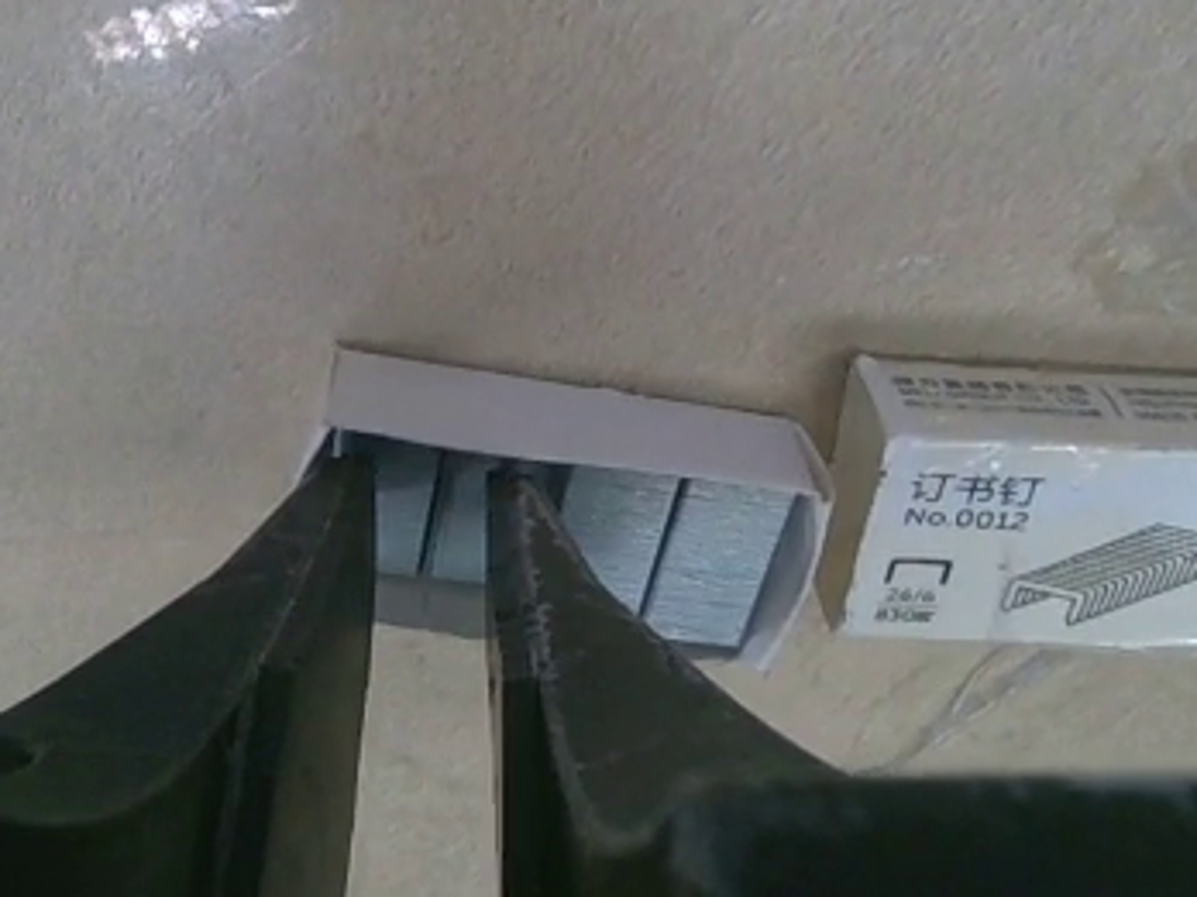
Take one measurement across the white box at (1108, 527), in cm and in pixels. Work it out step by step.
Actual size ≈ 3.2 cm
Edges: (1104, 645), (1115, 371)
Apparent size = sqrt((1115 - 1104)^2 + (645 - 371)^2) = 274 px
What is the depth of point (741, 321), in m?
0.148
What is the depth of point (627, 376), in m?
0.153
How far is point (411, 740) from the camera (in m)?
0.191
